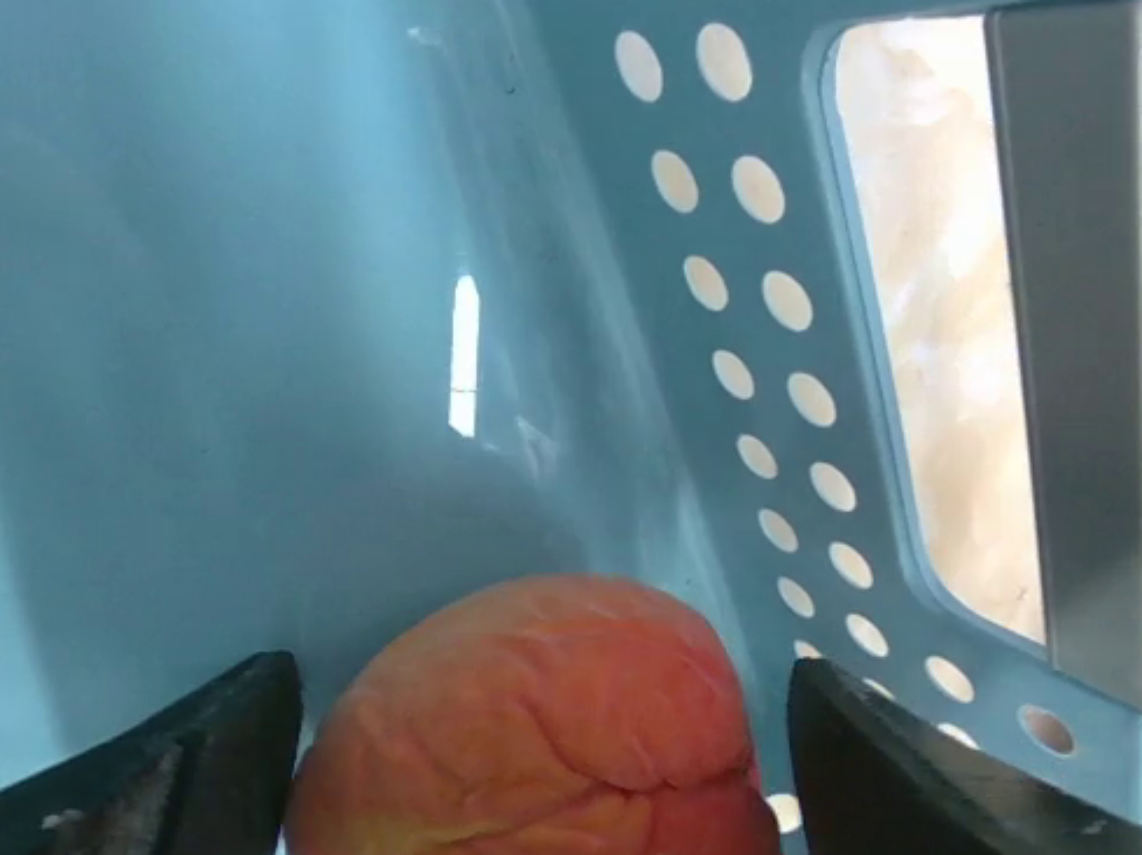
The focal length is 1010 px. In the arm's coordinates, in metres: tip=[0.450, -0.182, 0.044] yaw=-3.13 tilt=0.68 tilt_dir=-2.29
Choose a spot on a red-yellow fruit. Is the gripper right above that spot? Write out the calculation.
Red-yellow fruit: pixel (535, 832)
Where the gripper would land: (535, 684)
Gap right in the picture ≈ -0.018 m
Gap up in the picture ≈ 0.002 m
Picture right, in the arm's axes = (cos(yaw), sin(yaw)) = (cos(-3.13), sin(-3.13)) = (-1.000, -0.012)
Picture up, in the arm's axes = (-sin(yaw), cos(yaw)) = (0.012, -1.000)
Move = gap right * picture right + gap up * picture up = -0.018 * (-1.000, -0.012) + 0.002 * (0.012, -1.000) = (0.018, -0.002) m
Target = tip + move = (0.450, -0.182) + (0.018, -0.002) = (0.468, -0.184) m
Length of the move = sqrt(0.018^2 + (-0.002)^2) = 0.018 m
Lined up (within 0.02 m)? 0.018 < 0.02, so yes
